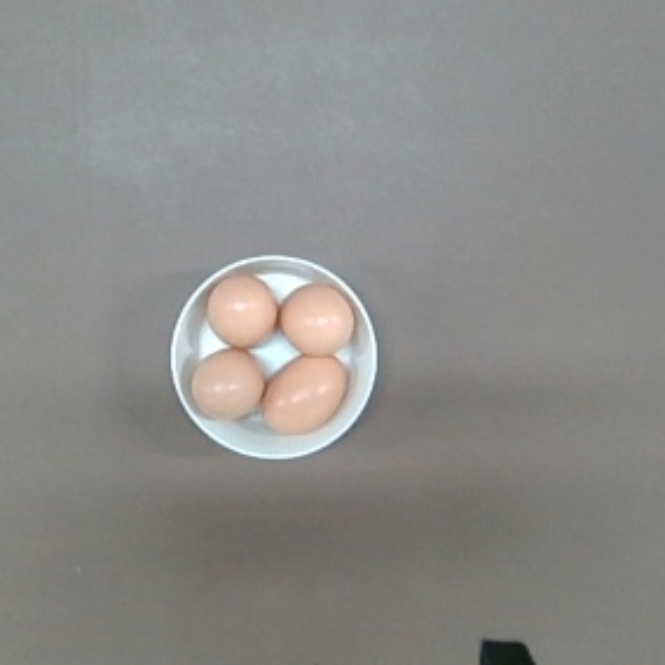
the bowl at 282,272 width - 4.7 inches
the egg at 303,396 width across - 1.8 inches
distance from camera to the egg at 303,396 - 20.4 inches
